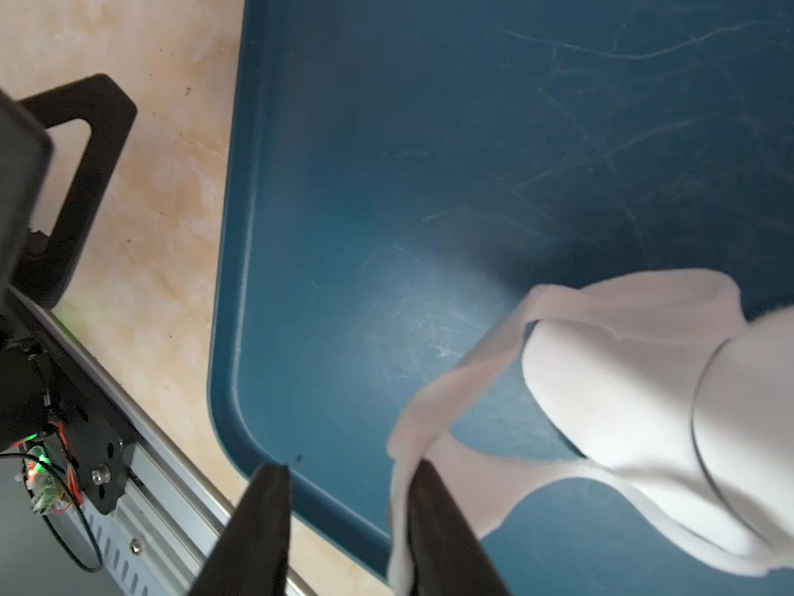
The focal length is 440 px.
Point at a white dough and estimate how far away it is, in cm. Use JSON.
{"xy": [626, 391], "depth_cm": 13.2}
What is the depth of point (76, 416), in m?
0.301
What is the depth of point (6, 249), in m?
0.068
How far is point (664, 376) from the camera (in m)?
0.128
